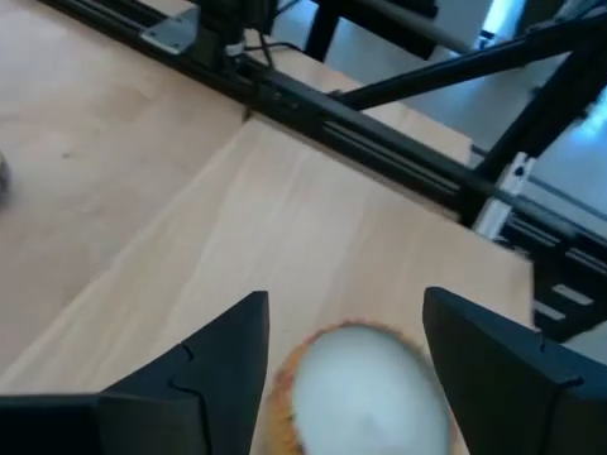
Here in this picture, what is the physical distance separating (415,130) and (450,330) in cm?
54.4

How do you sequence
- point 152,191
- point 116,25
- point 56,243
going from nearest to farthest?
point 56,243, point 152,191, point 116,25

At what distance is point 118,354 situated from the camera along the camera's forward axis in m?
0.150

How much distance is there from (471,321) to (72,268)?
12.52 inches

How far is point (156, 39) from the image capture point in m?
0.504

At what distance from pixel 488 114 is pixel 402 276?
275.1 cm

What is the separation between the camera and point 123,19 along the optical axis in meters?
0.524

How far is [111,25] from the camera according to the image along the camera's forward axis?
51.1cm

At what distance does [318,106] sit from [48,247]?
1.085 ft

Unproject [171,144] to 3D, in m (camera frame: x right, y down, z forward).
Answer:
(-0.139, -0.087, 0.433)

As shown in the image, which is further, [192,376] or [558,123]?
[558,123]

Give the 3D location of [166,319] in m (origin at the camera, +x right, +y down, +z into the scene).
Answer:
(-0.055, 0.037, 0.164)

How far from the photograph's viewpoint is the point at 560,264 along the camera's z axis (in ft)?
1.626

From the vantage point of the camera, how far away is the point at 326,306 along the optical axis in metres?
0.190

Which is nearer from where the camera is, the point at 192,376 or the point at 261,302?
the point at 192,376

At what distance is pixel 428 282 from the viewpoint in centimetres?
21.9

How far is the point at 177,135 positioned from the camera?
0.444 meters

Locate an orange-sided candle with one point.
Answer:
[359, 394]
